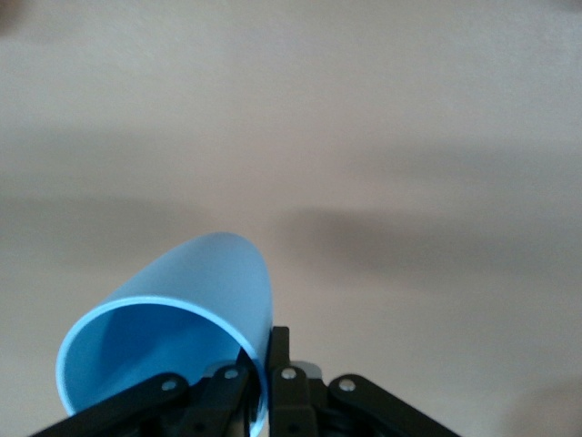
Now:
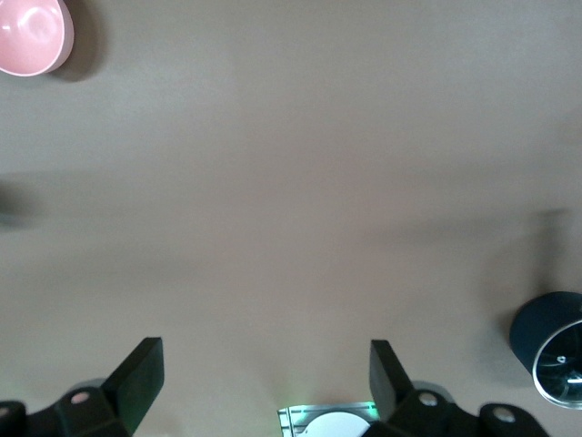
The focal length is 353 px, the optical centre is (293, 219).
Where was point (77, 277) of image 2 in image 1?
out of view
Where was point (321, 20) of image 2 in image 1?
[384, 23]
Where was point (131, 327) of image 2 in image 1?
[35, 392]
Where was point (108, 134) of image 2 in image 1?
[20, 134]
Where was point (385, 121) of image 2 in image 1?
[444, 195]
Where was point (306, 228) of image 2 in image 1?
[299, 315]
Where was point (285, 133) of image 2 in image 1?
[292, 184]
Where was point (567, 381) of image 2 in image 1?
out of view
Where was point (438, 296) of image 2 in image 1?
[455, 423]
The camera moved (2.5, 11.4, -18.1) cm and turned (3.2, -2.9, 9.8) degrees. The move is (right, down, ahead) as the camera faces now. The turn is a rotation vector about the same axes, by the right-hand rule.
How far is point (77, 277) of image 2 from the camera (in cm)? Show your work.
Match in image 1: out of view, so can't triangulate
Depth by eye ≈ 62.7 cm
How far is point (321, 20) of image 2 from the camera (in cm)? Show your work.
Match in image 1: (384, 23)
Lens distortion: small
Corrected for the turn = (384, 23) rotated by (-3.2, 2.9, -9.8) degrees = (368, 32)
Parallax in x = 368 − 321 = 47 px
Pixels from centre = 368 − 293 = 75 px
Depth = (focal length × move right − pixels from centre × move ahead) / parallax = (353 × 2.5 − 75 × (-18.1)) / 47 = (882.5 − (-1357.5)) / 47 = 2240 / 47 = 47.7 cm
